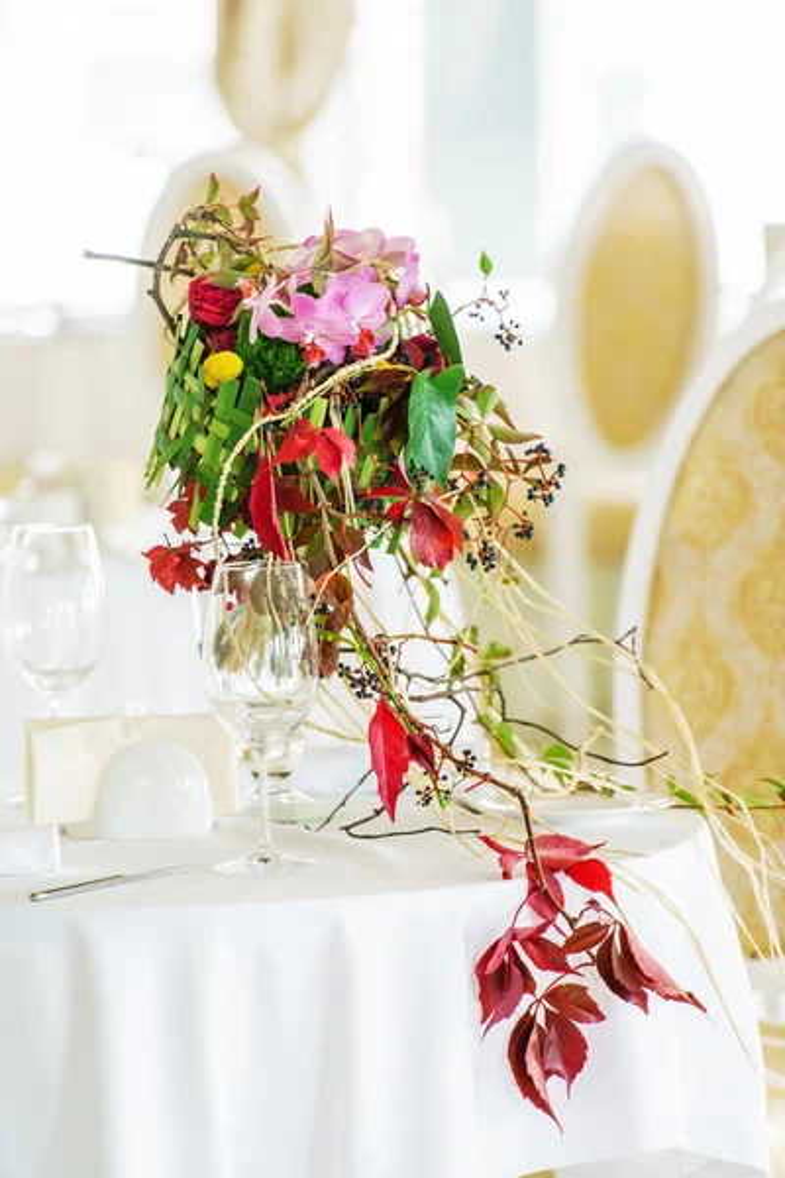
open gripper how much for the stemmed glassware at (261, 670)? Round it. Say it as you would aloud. Seven centimetres.
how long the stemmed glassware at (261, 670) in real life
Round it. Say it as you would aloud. Twenty centimetres.
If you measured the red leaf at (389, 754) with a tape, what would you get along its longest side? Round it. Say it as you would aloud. Eight centimetres.
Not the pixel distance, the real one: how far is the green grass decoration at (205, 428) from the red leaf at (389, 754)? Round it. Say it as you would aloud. Twenty-nine centimetres.
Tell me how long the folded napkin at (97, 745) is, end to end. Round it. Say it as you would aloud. Fourteen centimetres.
